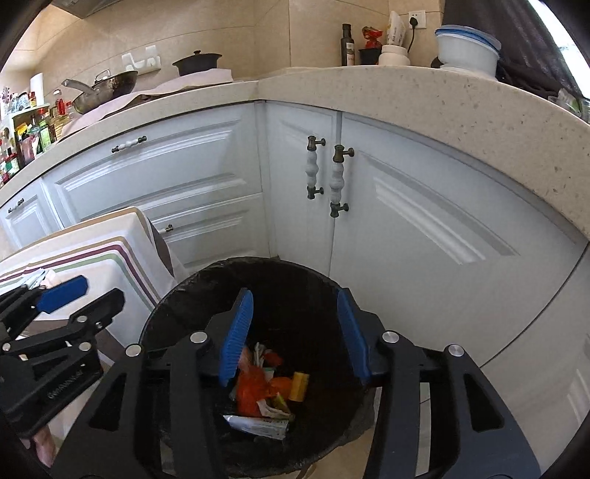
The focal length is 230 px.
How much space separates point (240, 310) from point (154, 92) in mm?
721

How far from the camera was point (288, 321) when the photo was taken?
347mm

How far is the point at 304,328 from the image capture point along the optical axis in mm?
332

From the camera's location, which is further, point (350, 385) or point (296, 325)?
point (296, 325)

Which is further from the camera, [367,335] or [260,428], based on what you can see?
[260,428]

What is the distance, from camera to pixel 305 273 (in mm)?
294

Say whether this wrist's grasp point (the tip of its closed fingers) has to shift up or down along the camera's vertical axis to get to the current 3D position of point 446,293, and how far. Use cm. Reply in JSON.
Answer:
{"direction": "down", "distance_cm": 2.4}

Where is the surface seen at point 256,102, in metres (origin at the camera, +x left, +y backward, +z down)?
(0.116, -0.581, -0.398)

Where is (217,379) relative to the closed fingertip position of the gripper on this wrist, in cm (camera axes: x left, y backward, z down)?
(2.7, 6.9, 1.0)

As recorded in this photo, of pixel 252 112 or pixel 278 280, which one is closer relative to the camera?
pixel 278 280

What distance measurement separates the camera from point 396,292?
0.288 meters

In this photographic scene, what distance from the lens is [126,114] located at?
425 millimetres

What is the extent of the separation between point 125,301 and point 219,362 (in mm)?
242

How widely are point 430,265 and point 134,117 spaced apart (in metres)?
0.731

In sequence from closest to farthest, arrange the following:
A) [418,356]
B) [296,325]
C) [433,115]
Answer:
[418,356] < [433,115] < [296,325]

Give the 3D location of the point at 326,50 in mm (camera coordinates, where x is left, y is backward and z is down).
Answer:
(-107, -587, -652)

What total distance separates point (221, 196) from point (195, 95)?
34.4cm

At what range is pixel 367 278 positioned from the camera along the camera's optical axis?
0.354m

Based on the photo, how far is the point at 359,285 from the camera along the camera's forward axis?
15.03 inches

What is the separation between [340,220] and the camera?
392mm

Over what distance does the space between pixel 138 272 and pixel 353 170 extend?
1.153 ft

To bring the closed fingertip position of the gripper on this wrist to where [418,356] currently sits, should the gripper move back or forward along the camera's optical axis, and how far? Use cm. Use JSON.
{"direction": "back", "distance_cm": 6.6}

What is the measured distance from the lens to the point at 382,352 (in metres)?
0.070

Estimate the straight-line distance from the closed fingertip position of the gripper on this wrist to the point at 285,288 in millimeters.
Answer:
194

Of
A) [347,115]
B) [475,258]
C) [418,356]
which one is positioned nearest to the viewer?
[418,356]

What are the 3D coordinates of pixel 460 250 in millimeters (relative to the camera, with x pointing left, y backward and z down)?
(-159, -178, 12)

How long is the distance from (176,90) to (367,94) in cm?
57.8
